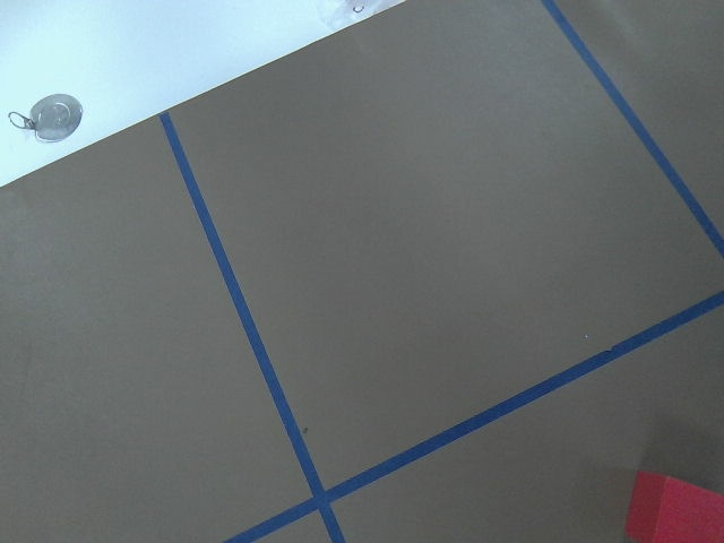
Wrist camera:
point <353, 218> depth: 48.9 centimeters
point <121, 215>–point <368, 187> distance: 24.1 centimeters
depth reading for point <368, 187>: 49.6 centimeters
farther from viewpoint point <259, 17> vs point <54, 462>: Point <259, 17>
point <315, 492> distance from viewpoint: 43.1 centimeters
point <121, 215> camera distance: 51.0 centimeters
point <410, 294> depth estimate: 46.6 centimeters
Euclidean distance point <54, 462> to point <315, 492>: 23.0 centimeters
